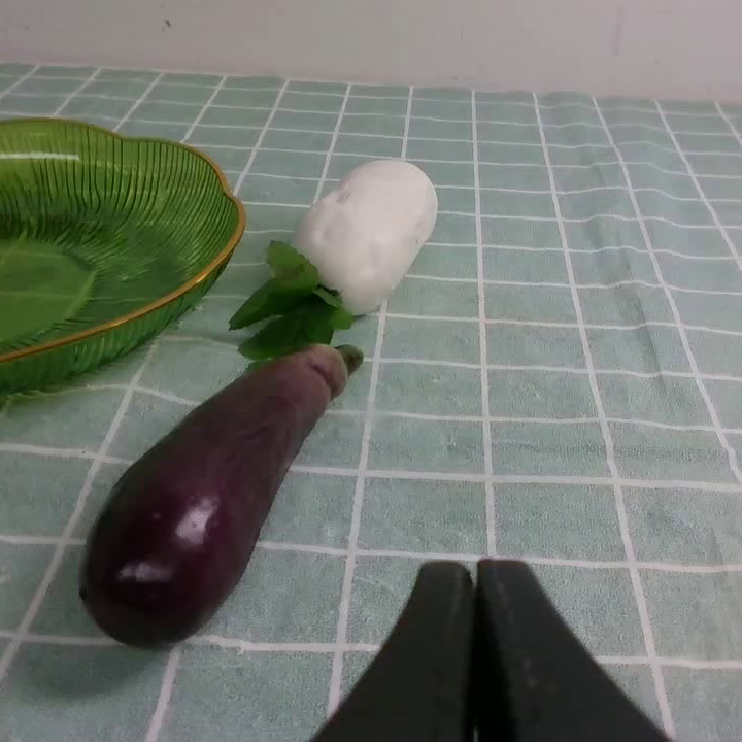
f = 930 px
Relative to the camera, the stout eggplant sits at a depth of 26.1 cm.
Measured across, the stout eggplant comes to 4.1 cm.
